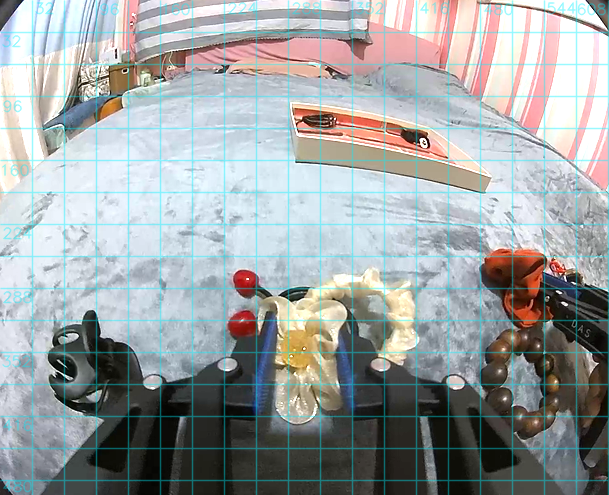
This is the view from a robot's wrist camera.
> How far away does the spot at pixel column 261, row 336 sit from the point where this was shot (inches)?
3.7 inches
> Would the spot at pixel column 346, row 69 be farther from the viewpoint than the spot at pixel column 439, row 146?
Yes
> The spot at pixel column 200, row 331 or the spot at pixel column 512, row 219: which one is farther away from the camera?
The spot at pixel column 512, row 219
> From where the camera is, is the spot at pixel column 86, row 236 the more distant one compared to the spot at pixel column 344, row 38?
No
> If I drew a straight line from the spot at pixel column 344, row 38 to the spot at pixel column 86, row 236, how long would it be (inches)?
77.9 inches
